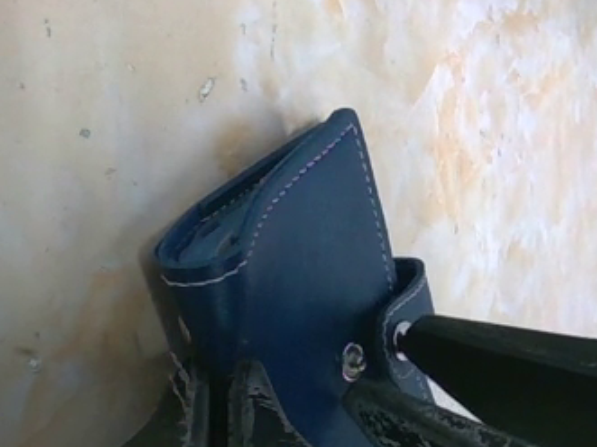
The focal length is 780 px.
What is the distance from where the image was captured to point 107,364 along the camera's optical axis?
13.3 cm

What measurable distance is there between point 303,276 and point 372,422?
3.4 centimetres

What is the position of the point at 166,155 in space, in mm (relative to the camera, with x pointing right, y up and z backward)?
(-25, 13, -147)

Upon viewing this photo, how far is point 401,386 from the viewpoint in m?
0.181

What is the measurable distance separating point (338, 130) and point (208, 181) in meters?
0.031

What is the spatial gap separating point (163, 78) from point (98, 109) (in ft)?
0.061

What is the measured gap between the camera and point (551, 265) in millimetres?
388

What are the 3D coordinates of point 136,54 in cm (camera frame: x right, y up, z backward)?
(-2.9, 3.0, -14.0)

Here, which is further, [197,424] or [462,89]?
[462,89]

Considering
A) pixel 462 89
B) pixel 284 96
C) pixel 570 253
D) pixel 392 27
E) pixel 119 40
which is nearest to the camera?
pixel 119 40

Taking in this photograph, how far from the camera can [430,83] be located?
0.257 m

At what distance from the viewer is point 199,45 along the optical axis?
15.6 centimetres

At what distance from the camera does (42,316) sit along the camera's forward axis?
0.395 feet

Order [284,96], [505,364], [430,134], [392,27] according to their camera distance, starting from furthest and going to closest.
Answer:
[430,134], [392,27], [284,96], [505,364]

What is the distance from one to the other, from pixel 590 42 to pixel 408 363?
0.330 metres

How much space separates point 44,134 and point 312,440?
0.272 ft

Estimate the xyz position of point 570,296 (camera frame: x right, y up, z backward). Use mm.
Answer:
(143, -39, -429)

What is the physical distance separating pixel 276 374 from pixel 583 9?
36.1cm

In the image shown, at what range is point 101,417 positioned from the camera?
0.131m

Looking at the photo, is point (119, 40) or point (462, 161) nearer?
point (119, 40)

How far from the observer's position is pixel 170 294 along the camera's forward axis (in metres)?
0.147

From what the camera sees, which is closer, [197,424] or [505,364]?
[197,424]

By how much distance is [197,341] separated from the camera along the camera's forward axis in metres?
0.136
